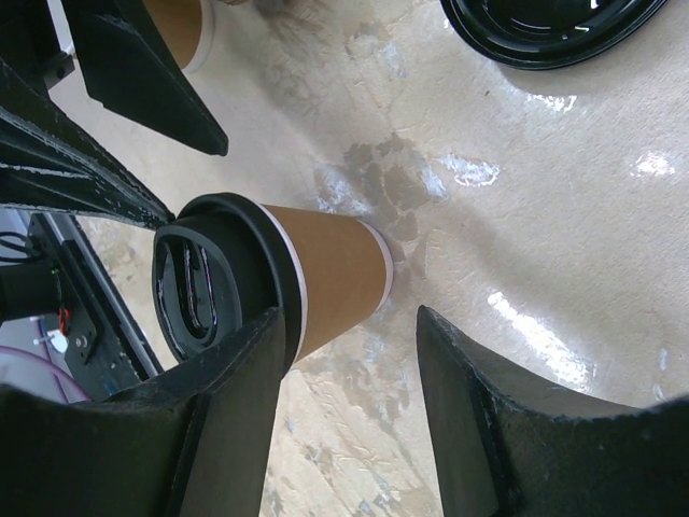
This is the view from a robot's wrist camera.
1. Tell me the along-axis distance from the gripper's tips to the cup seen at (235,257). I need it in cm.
Along the tool axis, the cup seen at (235,257) sits beyond the tool tip by 2 cm.
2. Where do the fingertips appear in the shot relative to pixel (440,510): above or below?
The fingertips appear above pixel (440,510) in the shot.
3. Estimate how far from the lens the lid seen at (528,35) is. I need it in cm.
The distance from the camera to the lid seen at (528,35) is 17 cm.
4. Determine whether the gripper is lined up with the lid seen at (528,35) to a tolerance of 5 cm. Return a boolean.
false
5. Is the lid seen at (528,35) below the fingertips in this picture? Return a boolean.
False.
